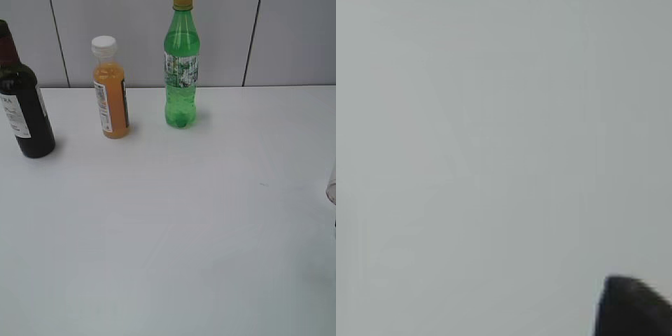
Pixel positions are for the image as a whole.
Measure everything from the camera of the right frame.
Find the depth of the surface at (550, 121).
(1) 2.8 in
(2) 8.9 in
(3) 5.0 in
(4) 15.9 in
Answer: (4)
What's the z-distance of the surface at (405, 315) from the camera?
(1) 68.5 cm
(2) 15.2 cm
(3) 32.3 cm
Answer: (3)
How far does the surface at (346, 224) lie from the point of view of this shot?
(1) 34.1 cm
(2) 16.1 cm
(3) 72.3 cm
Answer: (1)
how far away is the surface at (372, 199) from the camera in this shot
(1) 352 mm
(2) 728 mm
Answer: (1)
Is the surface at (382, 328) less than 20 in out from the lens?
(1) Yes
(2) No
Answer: (1)
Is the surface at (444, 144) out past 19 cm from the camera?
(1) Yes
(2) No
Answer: (1)
